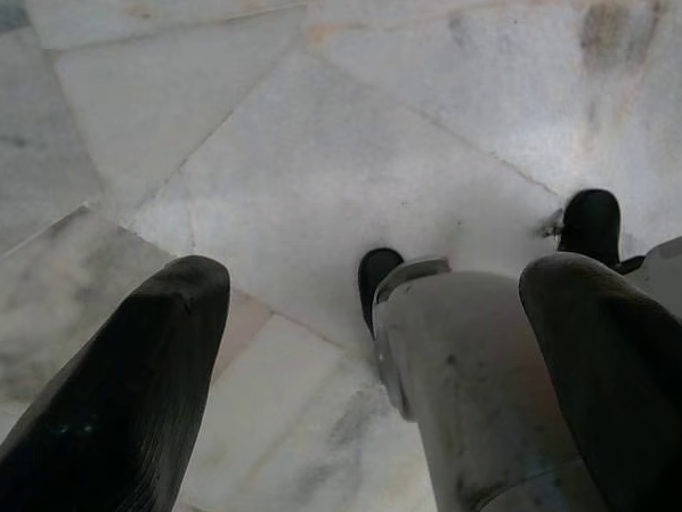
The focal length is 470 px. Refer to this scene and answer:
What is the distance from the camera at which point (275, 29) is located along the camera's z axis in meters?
0.58

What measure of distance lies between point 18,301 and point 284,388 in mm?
376

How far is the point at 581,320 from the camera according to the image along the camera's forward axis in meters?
0.08

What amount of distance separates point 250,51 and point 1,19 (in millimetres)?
318

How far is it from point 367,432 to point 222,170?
15.82 inches

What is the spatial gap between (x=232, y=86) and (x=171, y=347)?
1.905 feet

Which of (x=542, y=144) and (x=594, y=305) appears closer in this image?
(x=594, y=305)

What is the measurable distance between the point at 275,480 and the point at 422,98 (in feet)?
1.81

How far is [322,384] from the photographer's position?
24.60 inches

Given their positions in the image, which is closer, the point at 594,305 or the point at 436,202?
the point at 594,305

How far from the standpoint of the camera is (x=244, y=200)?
1.976 ft

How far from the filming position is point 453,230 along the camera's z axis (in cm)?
60.3

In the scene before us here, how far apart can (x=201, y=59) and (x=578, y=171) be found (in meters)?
0.51

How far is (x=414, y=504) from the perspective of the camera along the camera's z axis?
643 millimetres

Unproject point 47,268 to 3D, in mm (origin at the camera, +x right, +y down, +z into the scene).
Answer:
(-391, 17, 617)

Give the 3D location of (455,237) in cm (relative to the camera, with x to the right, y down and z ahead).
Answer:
(15.1, -2.4, 60.4)

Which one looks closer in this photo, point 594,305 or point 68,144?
point 594,305

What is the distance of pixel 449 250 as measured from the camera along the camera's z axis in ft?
1.99

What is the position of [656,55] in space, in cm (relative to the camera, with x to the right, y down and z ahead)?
(40.7, -25.9, 58.1)

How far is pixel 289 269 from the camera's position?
0.61 m

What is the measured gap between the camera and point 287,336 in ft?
2.03
